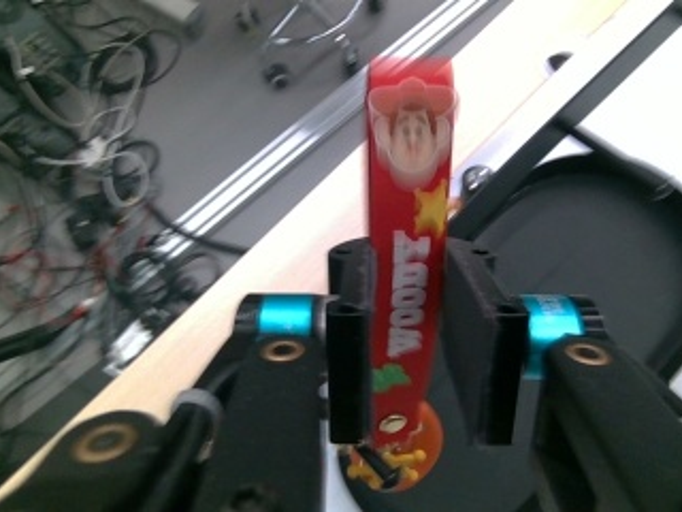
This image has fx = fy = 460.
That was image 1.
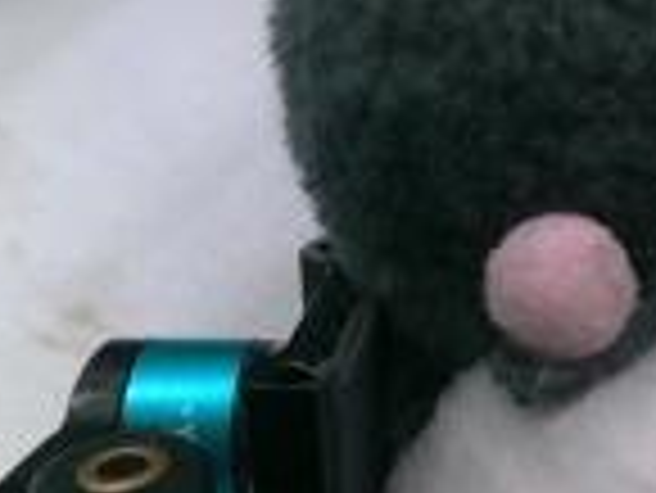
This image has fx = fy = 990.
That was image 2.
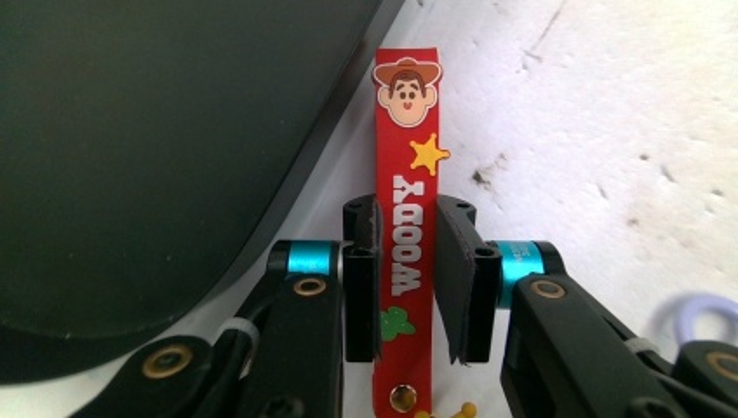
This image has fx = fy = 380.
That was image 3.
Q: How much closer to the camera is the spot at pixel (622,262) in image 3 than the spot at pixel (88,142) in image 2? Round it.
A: 9 centimeters
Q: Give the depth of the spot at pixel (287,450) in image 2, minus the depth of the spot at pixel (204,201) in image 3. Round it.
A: -4 centimeters
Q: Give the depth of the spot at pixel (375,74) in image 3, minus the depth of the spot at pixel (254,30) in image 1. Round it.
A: -117 centimeters
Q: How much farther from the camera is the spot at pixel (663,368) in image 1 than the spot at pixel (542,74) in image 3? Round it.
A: 17 centimeters
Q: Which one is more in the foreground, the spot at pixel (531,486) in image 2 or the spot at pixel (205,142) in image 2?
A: the spot at pixel (531,486) in image 2
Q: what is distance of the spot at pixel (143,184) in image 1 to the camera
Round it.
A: 118 centimeters
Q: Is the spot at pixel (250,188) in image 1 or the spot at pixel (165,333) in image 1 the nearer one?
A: the spot at pixel (165,333) in image 1
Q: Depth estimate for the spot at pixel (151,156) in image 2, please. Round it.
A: 20 centimeters
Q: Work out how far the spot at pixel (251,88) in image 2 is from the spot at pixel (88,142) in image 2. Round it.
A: 3 centimeters
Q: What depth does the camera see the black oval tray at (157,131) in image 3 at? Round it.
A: 12 centimeters
